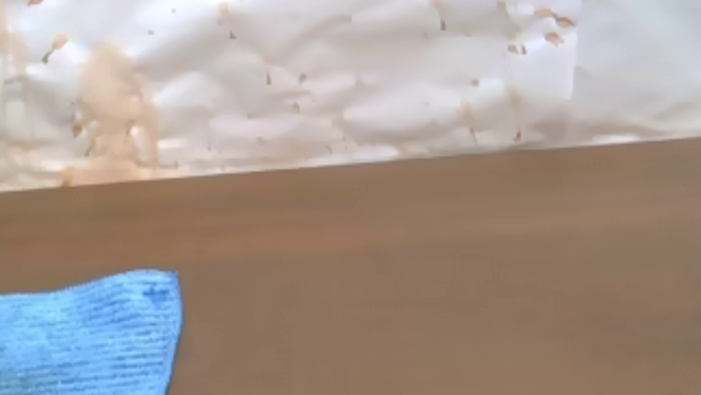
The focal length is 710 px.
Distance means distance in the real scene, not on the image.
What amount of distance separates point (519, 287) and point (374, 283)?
3.51 inches

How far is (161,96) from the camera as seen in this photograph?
1.927 feet

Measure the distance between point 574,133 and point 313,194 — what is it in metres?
0.242

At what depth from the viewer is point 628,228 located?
51.3 cm

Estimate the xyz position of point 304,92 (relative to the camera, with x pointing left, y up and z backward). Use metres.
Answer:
(0.040, 0.088, -0.602)

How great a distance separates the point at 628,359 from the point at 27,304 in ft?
1.160

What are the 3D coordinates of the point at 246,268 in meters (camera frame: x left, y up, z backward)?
(0.072, -0.048, -0.471)

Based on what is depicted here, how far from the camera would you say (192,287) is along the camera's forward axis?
44.9cm

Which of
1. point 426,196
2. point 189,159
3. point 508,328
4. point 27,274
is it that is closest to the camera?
point 508,328

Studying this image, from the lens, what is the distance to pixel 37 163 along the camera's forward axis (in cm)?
59.5

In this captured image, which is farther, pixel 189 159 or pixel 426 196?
pixel 189 159

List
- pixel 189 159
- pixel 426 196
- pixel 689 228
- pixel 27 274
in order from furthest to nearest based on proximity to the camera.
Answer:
pixel 189 159, pixel 426 196, pixel 689 228, pixel 27 274

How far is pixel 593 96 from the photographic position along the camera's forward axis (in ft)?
2.088

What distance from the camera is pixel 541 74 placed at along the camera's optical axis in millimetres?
623

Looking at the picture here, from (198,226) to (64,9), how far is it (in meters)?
0.208

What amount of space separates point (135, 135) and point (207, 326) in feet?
0.818

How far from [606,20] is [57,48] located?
44.9 centimetres

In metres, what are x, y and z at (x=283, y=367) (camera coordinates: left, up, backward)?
(0.037, -0.093, -0.376)

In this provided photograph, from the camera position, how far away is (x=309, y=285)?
451 mm

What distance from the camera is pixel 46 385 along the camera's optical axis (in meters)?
0.355

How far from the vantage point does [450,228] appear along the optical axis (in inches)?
20.34

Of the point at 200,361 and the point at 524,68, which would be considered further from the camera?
the point at 524,68
